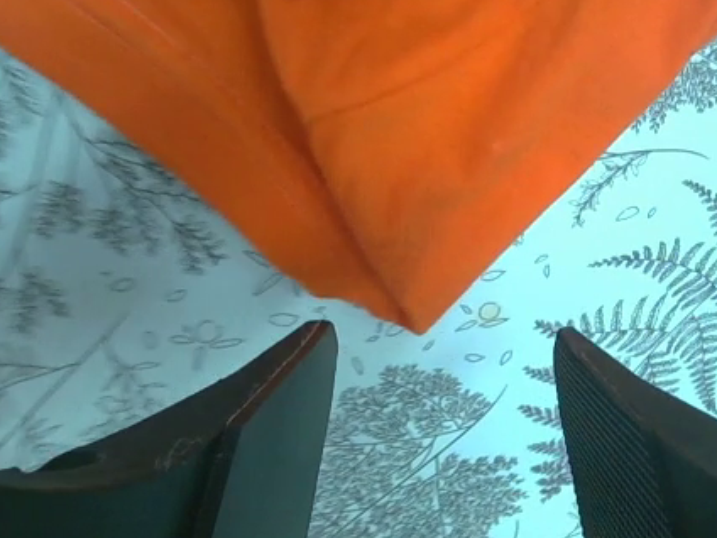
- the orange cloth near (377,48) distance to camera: 0.175 m
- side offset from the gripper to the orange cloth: left: 0.017 m
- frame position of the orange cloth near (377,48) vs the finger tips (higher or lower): higher
